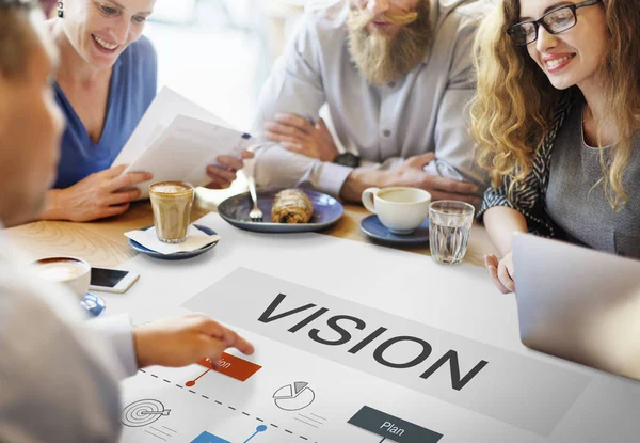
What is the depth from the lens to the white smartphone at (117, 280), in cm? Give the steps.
Edge pixels: (90, 272), (138, 277)
True span across the line of sight ≈ 9.1 cm
Apparent span = √((138 − 90)² + (277 − 272)²) = 48 px
Focal length ≈ 670 px
Depth = focal length × true span ÷ apparent span = 670 × 9.1 ÷ 48 = 127.0 cm
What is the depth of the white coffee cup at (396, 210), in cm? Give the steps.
Edge pixels: (361, 201), (430, 201)
True span across the line of sight ≈ 15.4 cm
Apparent span = 430 − 361 = 69 px
Depth = focal length × true span ÷ apparent span = 670 × 15.4 ÷ 69 = 149.5 cm
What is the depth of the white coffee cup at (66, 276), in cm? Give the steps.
Edge pixels: (36, 260), (85, 294)
True span across the line of sight ≈ 10.0 cm
Apparent span = √((85 − 36)² + (294 − 260)²) = 60 px
Depth = focal length × true span ÷ apparent span = 670 × 10.0 ÷ 60 = 111.7 cm
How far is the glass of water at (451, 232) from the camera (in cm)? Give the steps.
Edge pixels: (451, 200), (451, 264)
True span across the line of sight ≈ 13.2 cm
Apparent span = 264 − 200 = 64 px
Depth = focal length × true span ÷ apparent span = 670 × 13.2 ÷ 64 = 138.2 cm
